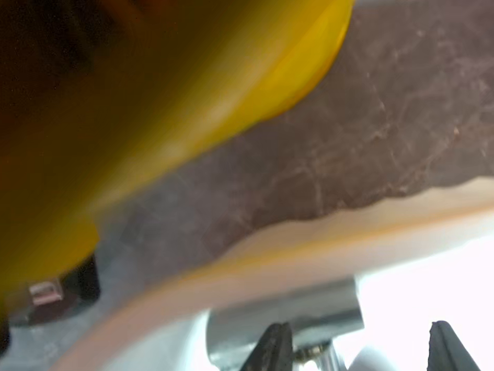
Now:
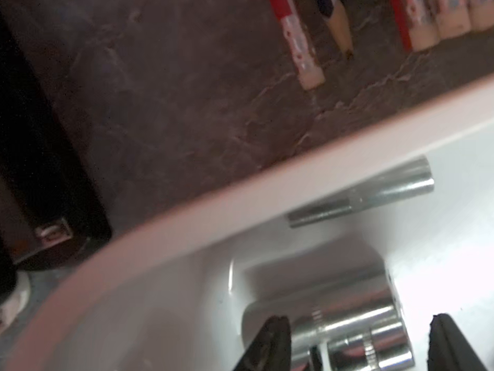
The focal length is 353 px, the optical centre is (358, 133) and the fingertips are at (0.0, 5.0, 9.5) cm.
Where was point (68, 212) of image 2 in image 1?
[62, 270]
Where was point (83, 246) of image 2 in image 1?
[72, 307]
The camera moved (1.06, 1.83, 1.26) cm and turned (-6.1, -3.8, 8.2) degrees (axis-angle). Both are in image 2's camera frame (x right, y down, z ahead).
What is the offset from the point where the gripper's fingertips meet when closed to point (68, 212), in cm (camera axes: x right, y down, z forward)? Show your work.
Match in image 1: (62, 270)
Lens distortion: small
With the camera's turn undone = (62, 270) rotated by (6.1, 3.8, -8.2) degrees = (128, 258)
Disparity in x = 128 - 68 = 60 px
Pixels from centre = 128 - 358 = -230 px
Depth = (focal length * move right - pixels from centre * move ahead) / disparity = (353 * 1.06 - (-230) * 1.26) / 60 = (374.18 - (-289.8)) / 60 = 663.98 / 60 = 11.1 cm
Right of the camera ~ -9.2 cm
Down from the camera ~ 2.3 cm
From the fingertips = (right, down, depth) - fingertips = (-9.2, 2.3, 11.1) - (0.0, 5.0, 9.5) = (-9.2, -2.7, 1.6) cm
Between the fingers? no
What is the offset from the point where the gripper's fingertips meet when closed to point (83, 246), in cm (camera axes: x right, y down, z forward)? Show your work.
Match in image 1: (72, 307)
Lens distortion: small
With the camera's turn undone = (72, 307) rotated by (6.1, 3.8, -8.2) degrees = (143, 289)
Disparity in x = 143 - 83 = 60 px
Pixels from centre = 143 - 358 = -215 px
Depth = (focal length * move right - pixels from centre * move ahead) / disparity = (353 * 1.06 - (-215) * 1.26) / 60 = (374.18 - (-270.9)) / 60 = 645.08 / 60 = 10.8 cm
Right of the camera ~ -8.4 cm
Down from the camera ~ 3.2 cm
From the fingertips = (right, down, depth) - fingertips = (-8.4, 3.2, 10.8) - (0.0, 5.0, 9.5) = (-8.4, -1.8, 1.3) cm
Between the fingers? no
